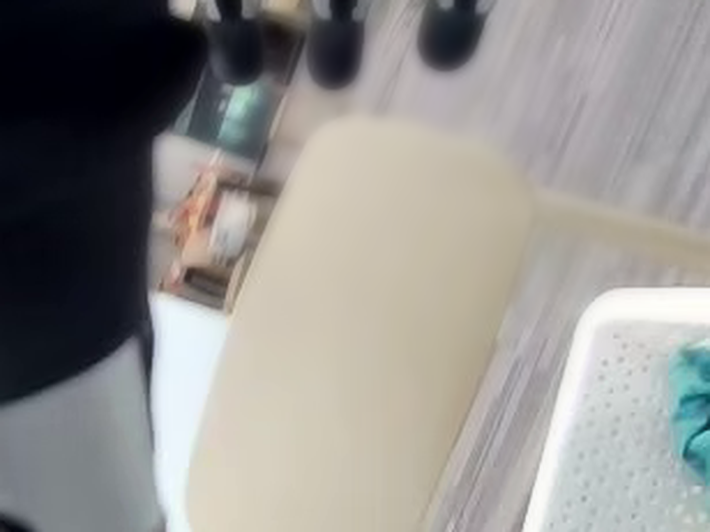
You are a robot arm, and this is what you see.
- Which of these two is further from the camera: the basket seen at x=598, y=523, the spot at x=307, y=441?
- The spot at x=307, y=441
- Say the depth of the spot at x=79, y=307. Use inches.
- 2.4 inches
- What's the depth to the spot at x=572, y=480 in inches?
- 16.7 inches
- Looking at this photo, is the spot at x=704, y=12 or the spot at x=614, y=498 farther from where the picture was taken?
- The spot at x=704, y=12
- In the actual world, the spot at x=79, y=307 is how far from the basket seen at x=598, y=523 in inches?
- 16.6 inches
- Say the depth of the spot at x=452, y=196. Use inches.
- 19.3 inches
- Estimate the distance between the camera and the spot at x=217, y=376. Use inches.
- 22.0 inches
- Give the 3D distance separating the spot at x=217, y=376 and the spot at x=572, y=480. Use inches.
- 10.6 inches
